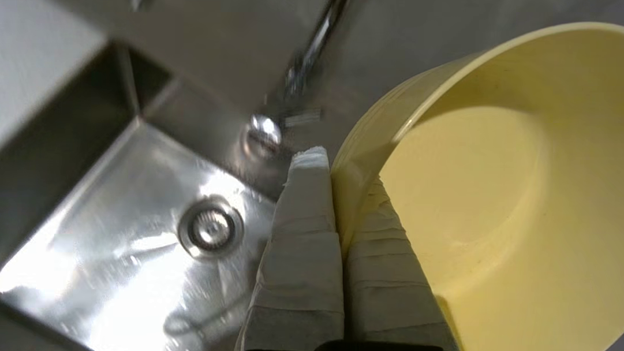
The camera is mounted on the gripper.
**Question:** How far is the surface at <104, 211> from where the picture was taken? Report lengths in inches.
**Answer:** 25.3 inches

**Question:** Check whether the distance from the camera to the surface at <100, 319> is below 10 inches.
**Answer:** no

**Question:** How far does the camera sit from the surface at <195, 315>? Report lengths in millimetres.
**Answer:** 632 millimetres

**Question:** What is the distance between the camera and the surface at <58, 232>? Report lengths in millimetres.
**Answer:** 609 millimetres

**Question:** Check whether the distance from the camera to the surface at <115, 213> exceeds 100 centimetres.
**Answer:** no

